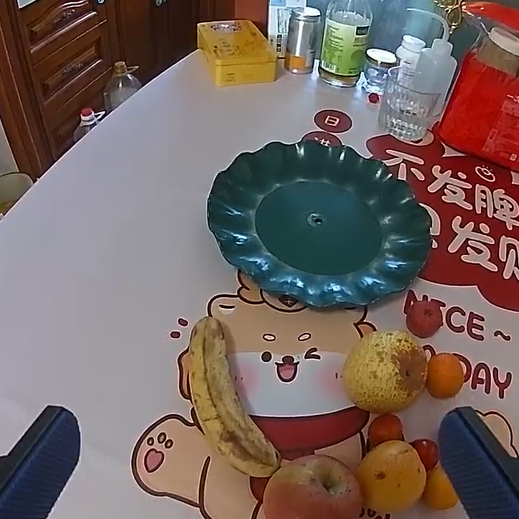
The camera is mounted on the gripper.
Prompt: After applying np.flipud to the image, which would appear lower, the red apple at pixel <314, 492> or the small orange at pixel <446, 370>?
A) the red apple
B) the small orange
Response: B)

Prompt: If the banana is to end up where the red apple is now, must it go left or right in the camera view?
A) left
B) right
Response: B)

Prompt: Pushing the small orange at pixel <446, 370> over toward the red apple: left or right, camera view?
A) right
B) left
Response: B)

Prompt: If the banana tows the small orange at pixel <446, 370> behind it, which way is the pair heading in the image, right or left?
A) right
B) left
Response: B)

